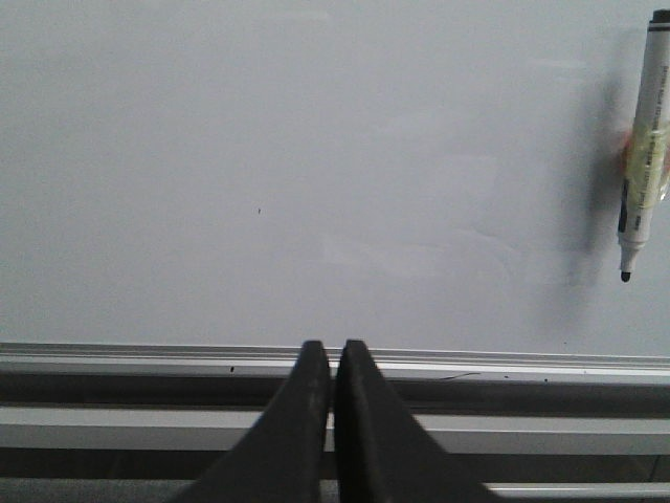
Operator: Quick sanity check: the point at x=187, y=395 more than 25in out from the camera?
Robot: no
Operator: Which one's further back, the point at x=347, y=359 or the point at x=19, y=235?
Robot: point at x=19, y=235
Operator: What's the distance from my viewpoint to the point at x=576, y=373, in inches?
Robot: 12.4
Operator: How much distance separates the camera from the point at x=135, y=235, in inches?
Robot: 10.4
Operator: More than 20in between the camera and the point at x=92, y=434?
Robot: no
